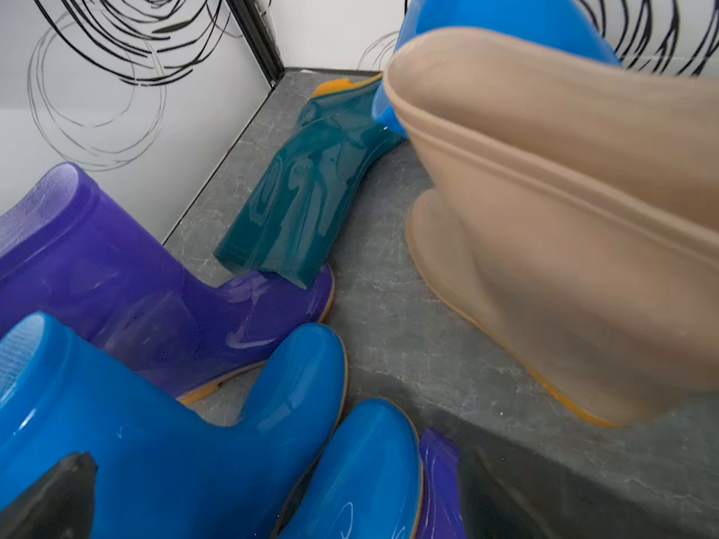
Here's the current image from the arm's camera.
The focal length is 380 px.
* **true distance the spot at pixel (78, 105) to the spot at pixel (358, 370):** 49 cm
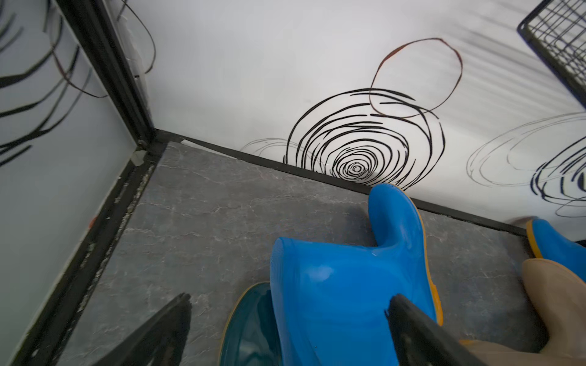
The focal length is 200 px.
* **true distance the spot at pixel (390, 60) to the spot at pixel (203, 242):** 36 cm
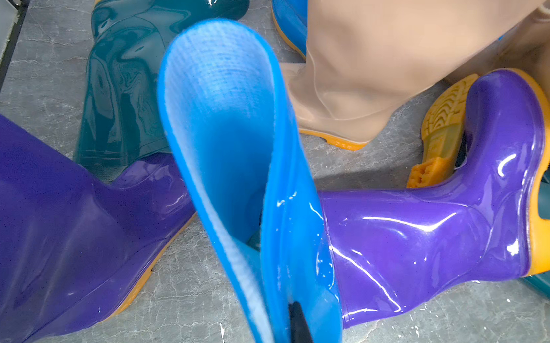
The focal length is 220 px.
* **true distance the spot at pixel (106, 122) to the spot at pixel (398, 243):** 40 cm
